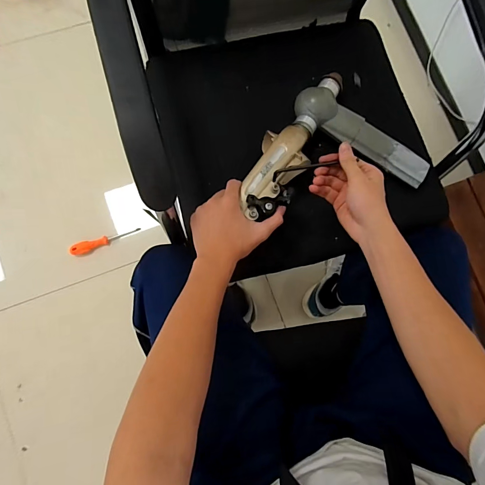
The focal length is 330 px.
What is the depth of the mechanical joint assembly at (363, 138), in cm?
54.7
